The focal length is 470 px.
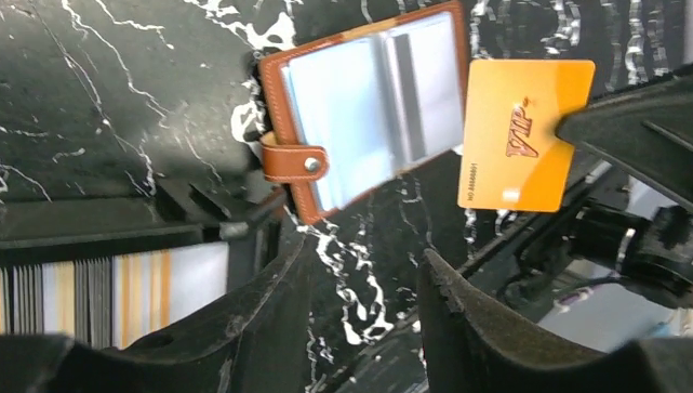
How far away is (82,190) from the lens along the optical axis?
22.9cm

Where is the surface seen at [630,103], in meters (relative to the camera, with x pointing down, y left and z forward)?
(-0.041, -0.125, 0.198)

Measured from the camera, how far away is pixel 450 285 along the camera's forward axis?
104 millimetres

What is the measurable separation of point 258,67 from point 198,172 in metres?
0.066

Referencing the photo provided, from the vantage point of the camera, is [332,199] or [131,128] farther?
[332,199]

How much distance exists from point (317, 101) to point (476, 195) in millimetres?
104

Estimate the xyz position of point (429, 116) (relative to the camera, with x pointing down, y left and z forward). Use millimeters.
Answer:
(-56, -58, 323)

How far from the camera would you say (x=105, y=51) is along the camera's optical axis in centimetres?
21.9

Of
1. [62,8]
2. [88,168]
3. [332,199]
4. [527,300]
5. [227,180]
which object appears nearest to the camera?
[62,8]

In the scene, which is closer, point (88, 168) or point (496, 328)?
point (496, 328)

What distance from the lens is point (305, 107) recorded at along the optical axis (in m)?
0.265

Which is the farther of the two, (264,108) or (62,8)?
(264,108)

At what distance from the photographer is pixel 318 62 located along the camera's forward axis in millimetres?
266

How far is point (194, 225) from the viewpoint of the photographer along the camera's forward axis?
182 millimetres

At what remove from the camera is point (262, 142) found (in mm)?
260

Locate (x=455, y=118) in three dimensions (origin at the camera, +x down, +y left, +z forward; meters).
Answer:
(-0.057, -0.080, 0.339)

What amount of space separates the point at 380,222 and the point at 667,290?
0.910 feet

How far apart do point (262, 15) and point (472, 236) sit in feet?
0.838

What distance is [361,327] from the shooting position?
1.181 feet

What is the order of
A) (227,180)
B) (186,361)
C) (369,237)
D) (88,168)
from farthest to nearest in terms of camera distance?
1. (369,237)
2. (227,180)
3. (88,168)
4. (186,361)

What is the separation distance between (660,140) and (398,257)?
7.92 inches

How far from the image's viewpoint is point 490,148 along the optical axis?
22.4 centimetres
